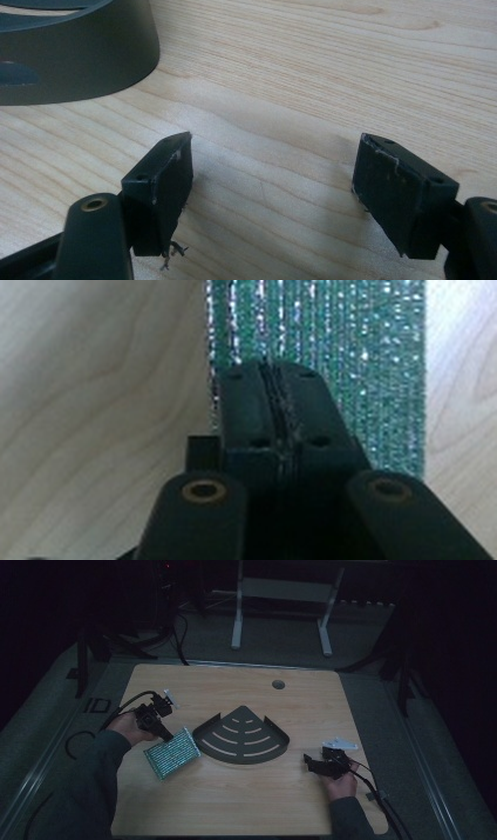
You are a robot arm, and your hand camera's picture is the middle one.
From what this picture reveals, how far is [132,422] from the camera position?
196 millimetres

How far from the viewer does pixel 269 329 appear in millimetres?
134

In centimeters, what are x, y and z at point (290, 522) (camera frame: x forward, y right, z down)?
(8.4, 0.6, 1.6)

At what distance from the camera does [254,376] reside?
11.2 centimetres

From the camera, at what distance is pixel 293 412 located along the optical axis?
9.3 centimetres

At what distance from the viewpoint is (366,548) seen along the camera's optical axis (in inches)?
2.72

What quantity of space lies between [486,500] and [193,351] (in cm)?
13.6

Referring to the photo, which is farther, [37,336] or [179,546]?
[37,336]

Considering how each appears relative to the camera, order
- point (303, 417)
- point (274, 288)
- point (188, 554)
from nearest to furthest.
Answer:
point (188, 554)
point (303, 417)
point (274, 288)

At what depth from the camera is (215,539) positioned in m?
0.07

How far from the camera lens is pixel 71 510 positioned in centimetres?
19.7

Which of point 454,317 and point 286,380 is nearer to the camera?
point 286,380

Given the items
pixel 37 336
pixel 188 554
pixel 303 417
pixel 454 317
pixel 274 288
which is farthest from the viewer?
pixel 454 317

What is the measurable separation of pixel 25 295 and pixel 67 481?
2.73 inches

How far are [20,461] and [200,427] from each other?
0.07 m

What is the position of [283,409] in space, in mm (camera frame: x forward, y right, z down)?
(96, 6, -2)

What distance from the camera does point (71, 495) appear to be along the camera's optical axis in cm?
19.6

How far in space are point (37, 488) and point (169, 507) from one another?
0.463 feet

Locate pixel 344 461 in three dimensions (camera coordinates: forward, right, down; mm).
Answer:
(82, 14, 6)

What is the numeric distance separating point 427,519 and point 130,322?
0.15 metres

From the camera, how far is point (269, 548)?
0.279ft

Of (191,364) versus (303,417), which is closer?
(303,417)

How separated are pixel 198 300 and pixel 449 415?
11.0cm
